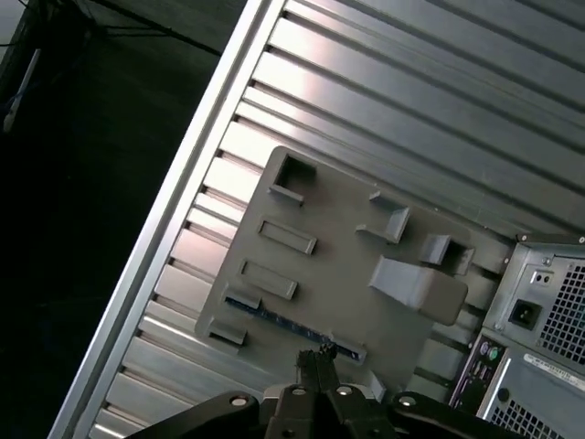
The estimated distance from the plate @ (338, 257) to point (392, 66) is 8.1 in.
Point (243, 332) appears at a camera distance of 14.0 in.
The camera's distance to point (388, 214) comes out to 14.1 in.
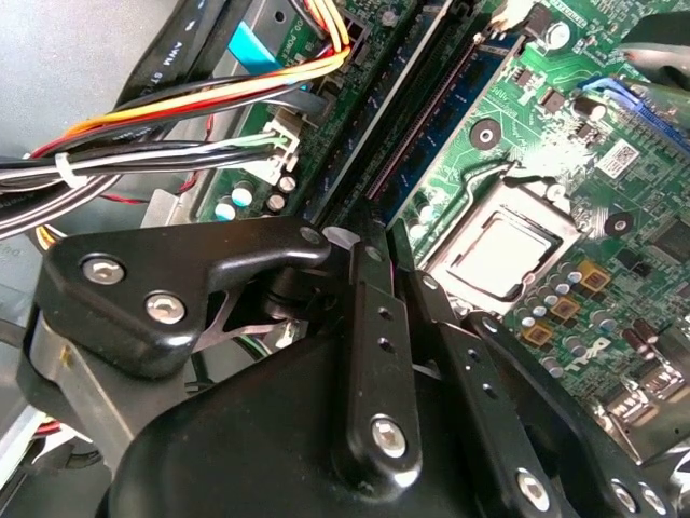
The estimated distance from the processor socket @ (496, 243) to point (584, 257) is 1.7 in.
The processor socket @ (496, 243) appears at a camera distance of 7.1 in.
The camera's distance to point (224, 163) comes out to 4.9 in.
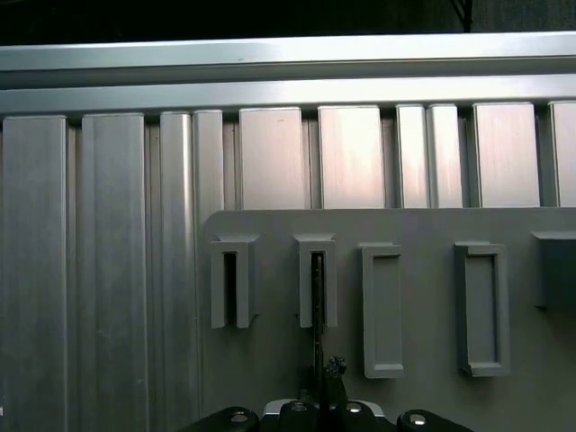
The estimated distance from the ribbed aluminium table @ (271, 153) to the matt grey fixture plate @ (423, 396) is 5.4 in.
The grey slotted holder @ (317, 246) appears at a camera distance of 5.9 in.
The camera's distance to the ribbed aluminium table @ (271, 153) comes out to 7.0 in.
